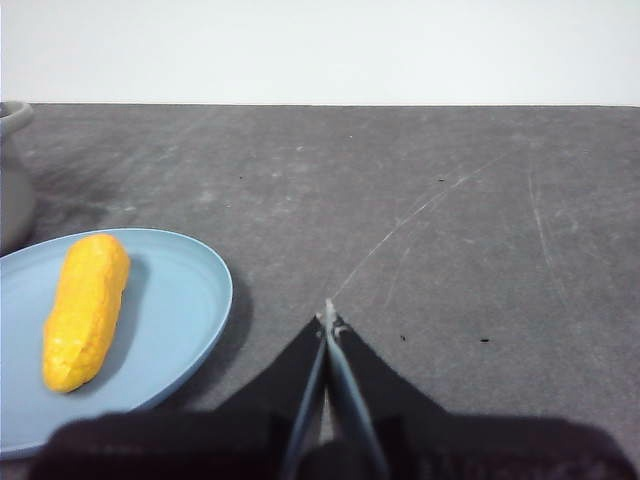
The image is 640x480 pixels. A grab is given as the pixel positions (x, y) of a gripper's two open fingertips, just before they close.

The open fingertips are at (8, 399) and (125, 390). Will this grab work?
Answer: No

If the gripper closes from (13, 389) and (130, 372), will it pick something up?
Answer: No

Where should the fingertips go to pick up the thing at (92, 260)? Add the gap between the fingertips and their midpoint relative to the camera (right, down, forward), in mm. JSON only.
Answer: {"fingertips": [[34, 323], [152, 313]], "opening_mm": 75, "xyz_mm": [-154, 53, 299]}

